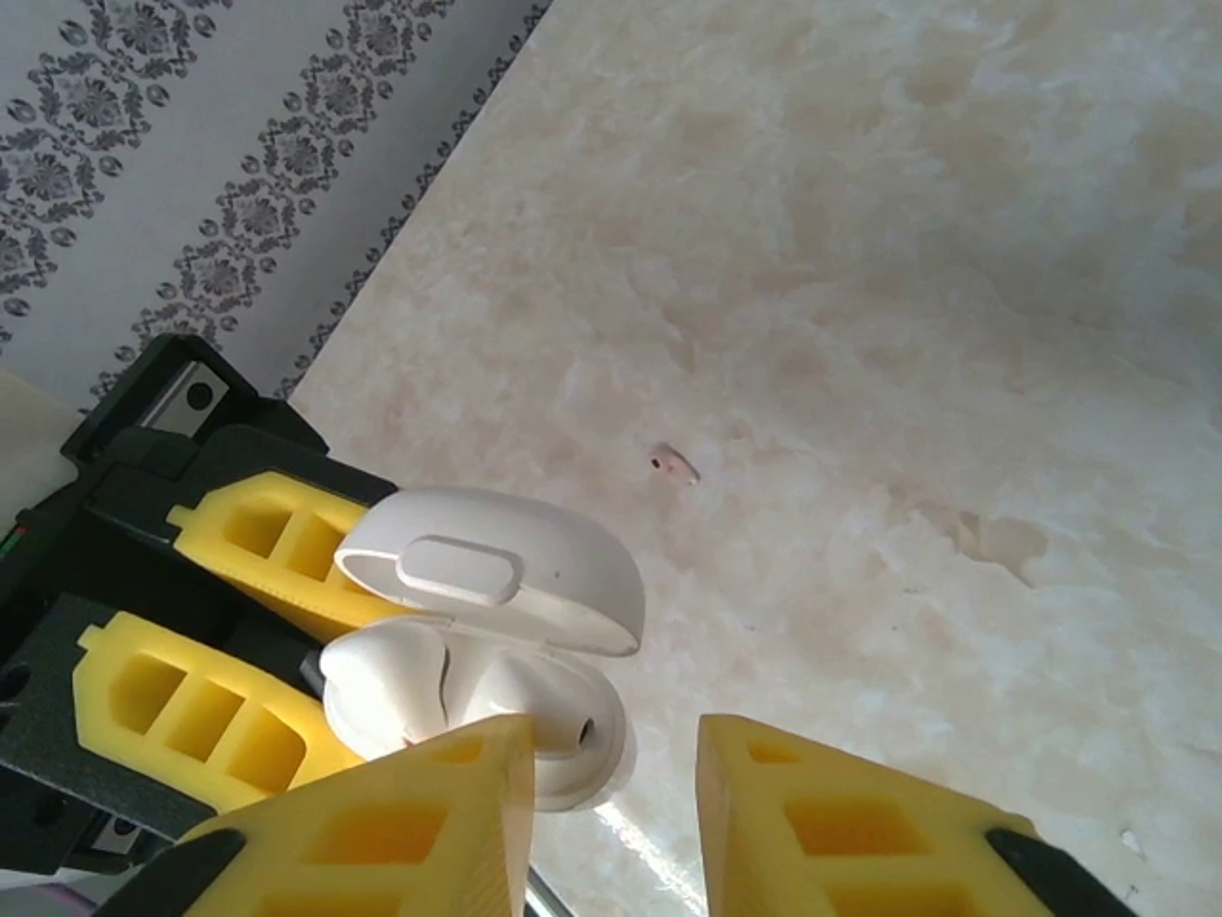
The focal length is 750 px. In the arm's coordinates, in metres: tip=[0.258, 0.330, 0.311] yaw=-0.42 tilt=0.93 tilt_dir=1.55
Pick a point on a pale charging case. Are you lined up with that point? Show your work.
Pale charging case: pixel (516, 583)
Going straight down, the gripper lands at: (646, 751)
Offset right in the picture ≈ -0.007 m
Offset up in the picture ≈ 0.020 m
Picture right, in the arm's axes = (cos(yaw), sin(yaw)) = (cos(-0.42), sin(-0.42)) = (0.913, -0.408)
Picture up, in the arm's axes = (-sin(yaw), cos(yaw)) = (0.408, 0.913)
Move = offset right × picture right + offset up × picture up = -0.007 × (0.913, -0.408) + 0.020 × (0.408, 0.913) = (0.002, 0.021) m
New position = tip + move = (0.258, 0.330) + (0.002, 0.021) = (0.260, 0.351) m
Distance to move = √(0.002² + 0.021²) = 0.021 m
Lined up (within 0.02 m)? 0.021 ≥ 0.02, so no
